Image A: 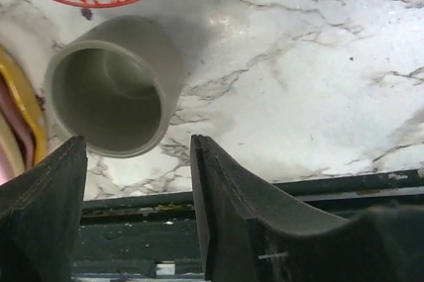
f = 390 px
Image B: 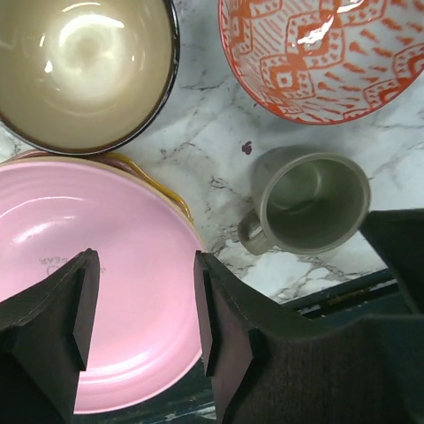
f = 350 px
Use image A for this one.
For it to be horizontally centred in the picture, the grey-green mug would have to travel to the right.
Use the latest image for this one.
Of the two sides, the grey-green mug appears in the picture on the right.
